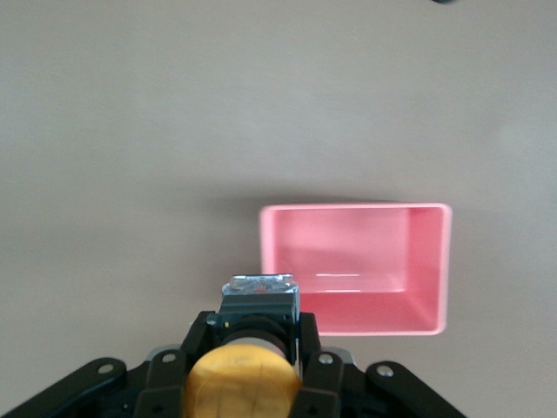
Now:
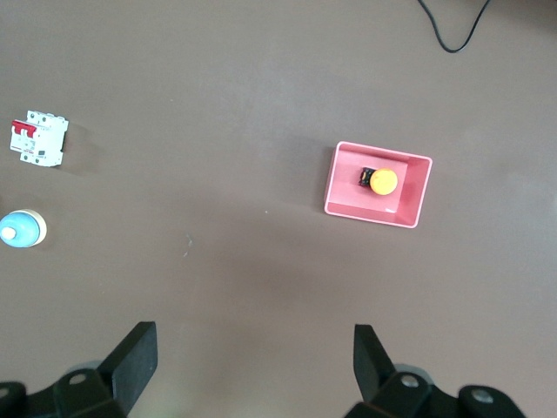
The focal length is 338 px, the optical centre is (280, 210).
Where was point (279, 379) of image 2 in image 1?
out of view
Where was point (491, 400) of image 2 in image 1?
on the gripper
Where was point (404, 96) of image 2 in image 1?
[378, 96]
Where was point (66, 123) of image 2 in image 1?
out of view
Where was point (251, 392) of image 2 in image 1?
out of view
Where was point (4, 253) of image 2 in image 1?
out of view
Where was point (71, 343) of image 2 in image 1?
out of view
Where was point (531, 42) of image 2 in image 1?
out of view
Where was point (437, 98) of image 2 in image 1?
[438, 89]
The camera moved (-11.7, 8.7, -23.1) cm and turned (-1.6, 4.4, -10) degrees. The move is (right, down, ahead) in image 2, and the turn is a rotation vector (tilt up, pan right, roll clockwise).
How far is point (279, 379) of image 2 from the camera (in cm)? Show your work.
In image 1: out of view, so can't triangulate
Depth ≈ 62.6 cm
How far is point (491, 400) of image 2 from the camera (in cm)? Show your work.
In image 1: it moves with the camera, so can't triangulate
Depth ≈ 9.3 cm
